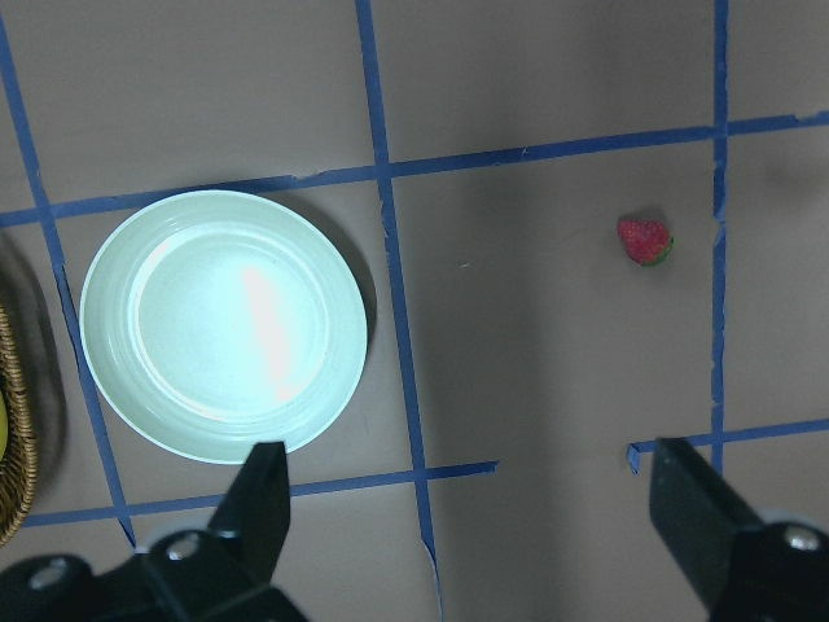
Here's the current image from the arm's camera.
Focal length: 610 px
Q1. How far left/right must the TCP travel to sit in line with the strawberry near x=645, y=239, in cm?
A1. It's 13.4 cm to the right.

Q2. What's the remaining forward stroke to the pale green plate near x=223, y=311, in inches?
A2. 10.9 in from the fingertips.

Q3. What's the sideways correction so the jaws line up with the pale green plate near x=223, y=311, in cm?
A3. Around 16.3 cm to the left.

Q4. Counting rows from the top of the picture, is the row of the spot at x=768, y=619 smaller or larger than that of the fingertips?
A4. The row number is larger for the spot at x=768, y=619.

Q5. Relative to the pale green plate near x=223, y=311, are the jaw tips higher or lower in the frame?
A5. The jaw tips are lower in the frame.

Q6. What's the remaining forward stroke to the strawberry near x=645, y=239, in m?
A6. Roughly 0.272 m.

